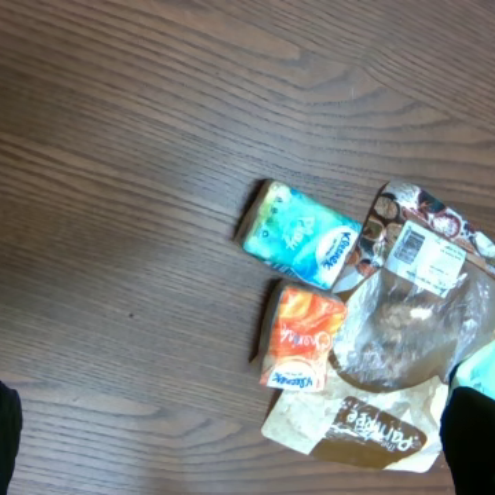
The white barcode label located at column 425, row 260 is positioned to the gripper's right.
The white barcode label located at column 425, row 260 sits 12.8in from the camera.
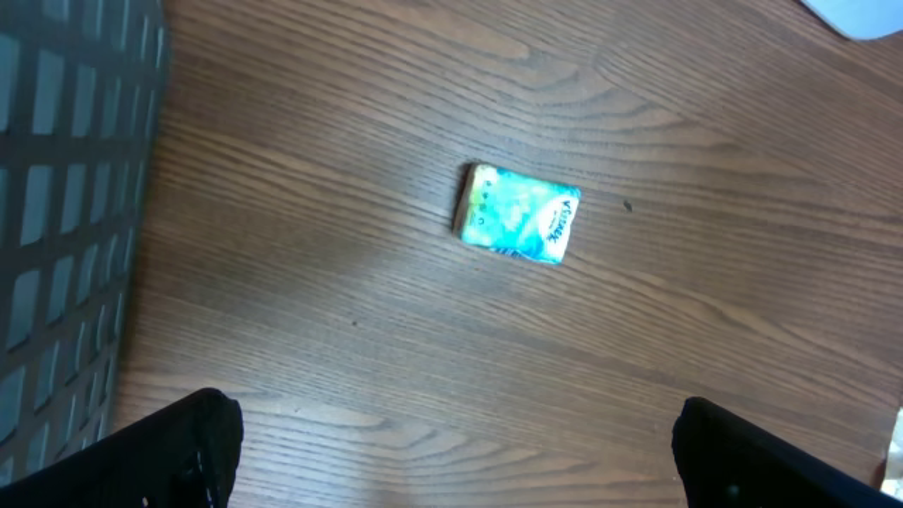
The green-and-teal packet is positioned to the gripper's right.
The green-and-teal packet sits 11.7in from the camera.
